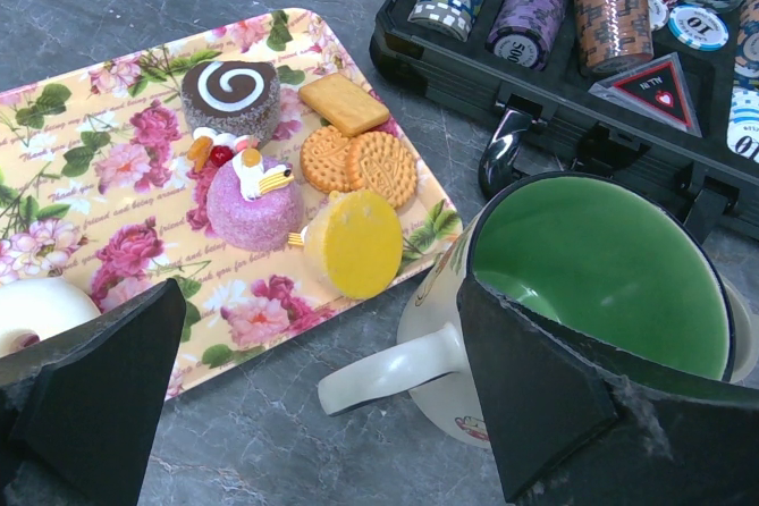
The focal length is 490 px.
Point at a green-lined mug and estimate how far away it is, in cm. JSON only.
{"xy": [573, 245], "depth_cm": 23.2}
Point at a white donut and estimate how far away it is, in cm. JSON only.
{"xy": [39, 306], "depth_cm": 22.6}
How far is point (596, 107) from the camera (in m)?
0.29
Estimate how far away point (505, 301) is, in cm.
11.8
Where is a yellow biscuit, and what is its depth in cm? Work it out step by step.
Pixel: (379, 166)
Edge pixels: (349, 151), (416, 181)
Size in the image = √((416 - 349)² + (181 - 151)²) = 73 px
Real size ≈ 4.5 cm
Depth = focal length × real size / size in the image = 490 × 4.5 / 73 = 30.2 cm
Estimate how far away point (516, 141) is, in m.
0.30
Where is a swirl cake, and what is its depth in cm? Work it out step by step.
Pixel: (229, 89)
Edge pixels: (182, 103), (279, 103)
Size in the image = 279 - 182 = 97 px
Real size ≈ 5.6 cm
Depth = focal length × real size / size in the image = 490 × 5.6 / 97 = 28.3 cm
